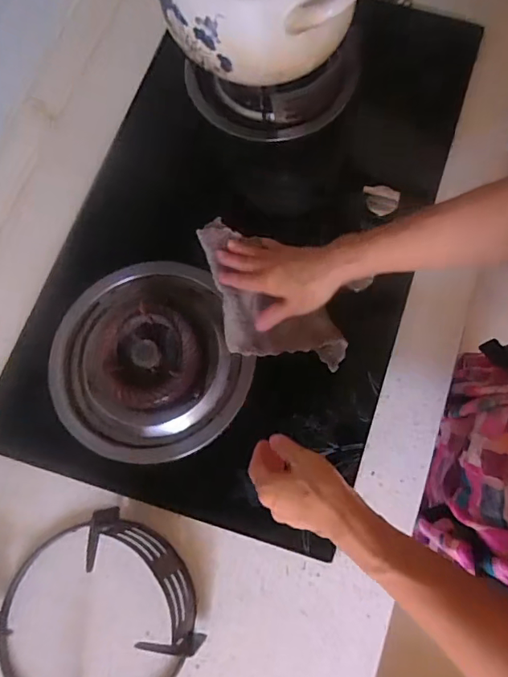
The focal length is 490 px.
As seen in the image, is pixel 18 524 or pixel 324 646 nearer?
pixel 324 646

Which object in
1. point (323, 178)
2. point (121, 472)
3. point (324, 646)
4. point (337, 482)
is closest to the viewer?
point (337, 482)

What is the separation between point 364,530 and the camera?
0.368 m

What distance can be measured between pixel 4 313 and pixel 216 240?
0.953 ft

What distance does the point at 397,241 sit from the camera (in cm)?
44.2

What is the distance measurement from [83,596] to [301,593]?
0.226 metres

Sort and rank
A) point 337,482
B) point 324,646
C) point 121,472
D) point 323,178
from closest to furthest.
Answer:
point 337,482 < point 324,646 < point 121,472 < point 323,178

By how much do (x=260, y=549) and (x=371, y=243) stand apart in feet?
1.108

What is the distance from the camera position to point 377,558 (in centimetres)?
35.3

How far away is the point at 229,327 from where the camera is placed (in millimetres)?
575

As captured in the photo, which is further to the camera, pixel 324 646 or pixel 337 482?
pixel 324 646

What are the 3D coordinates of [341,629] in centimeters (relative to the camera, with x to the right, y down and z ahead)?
(9.4, 29.7, 49.5)

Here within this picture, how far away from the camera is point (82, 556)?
56.5 centimetres

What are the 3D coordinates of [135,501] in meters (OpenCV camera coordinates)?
(-0.118, 0.175, 0.560)

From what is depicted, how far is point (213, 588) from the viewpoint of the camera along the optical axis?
529 mm

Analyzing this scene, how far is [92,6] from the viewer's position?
65.6 cm

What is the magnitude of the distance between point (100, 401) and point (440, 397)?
0.380m

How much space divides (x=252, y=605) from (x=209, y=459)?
0.156m

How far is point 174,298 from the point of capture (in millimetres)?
595

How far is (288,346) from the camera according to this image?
56.0 cm

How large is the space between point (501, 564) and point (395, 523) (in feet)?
0.389

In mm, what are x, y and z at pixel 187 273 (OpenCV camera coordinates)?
(-71, -77, 617)
